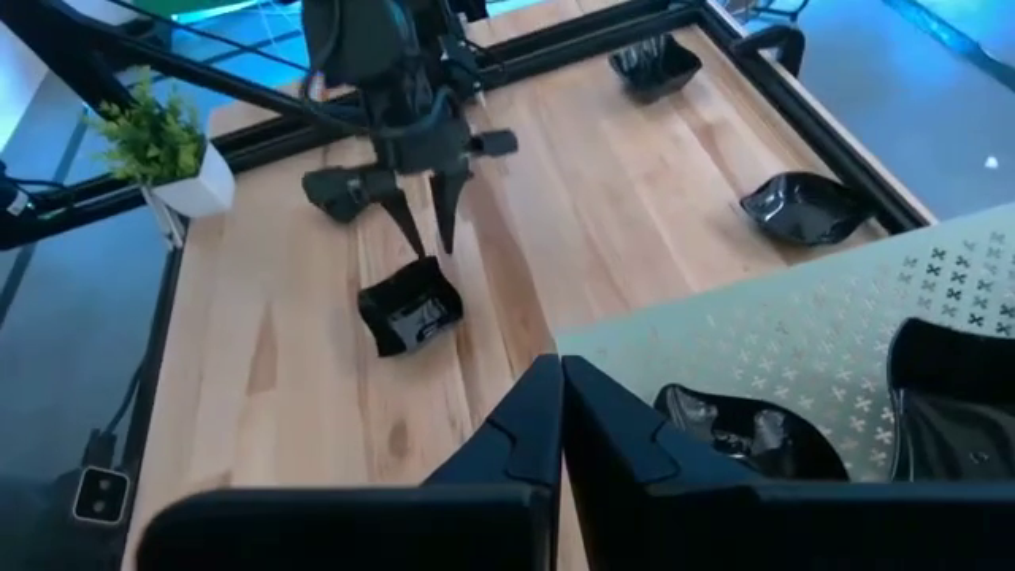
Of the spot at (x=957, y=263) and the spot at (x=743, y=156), the spot at (x=957, y=263) is higher.
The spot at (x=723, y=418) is 0.179 m above the work surface.
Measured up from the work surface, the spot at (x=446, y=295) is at 0.022 m.
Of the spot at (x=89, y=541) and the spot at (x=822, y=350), the spot at (x=89, y=541) is lower.
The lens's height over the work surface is 0.414 m.
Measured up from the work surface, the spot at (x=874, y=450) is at 0.156 m.
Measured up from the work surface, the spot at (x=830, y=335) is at 0.155 m.
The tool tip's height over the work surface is 0.312 m.
